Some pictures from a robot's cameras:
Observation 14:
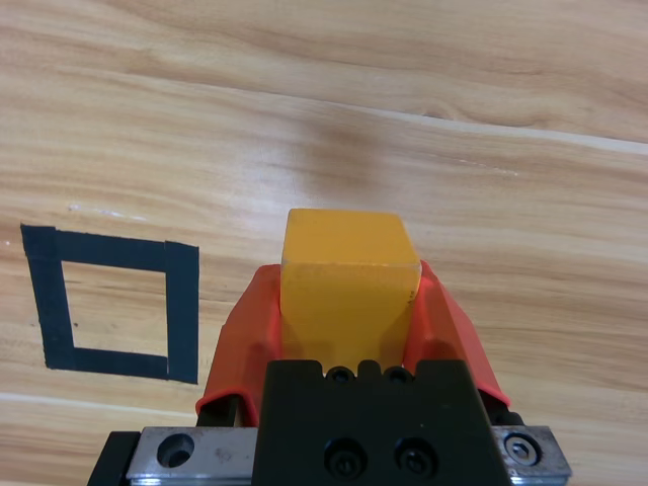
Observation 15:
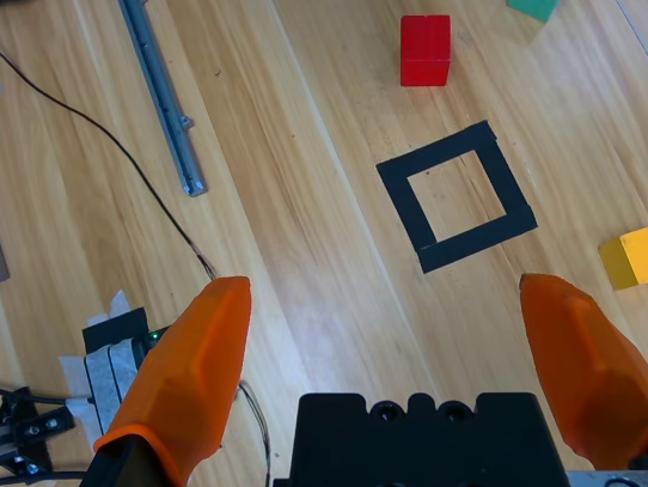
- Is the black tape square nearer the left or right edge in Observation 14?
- left
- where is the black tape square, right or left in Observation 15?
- right
